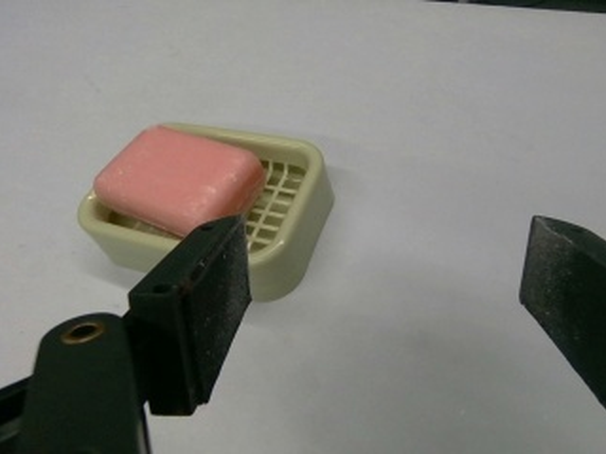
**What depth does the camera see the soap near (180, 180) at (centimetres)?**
~20.3 centimetres

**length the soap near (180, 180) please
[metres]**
~0.079 metres

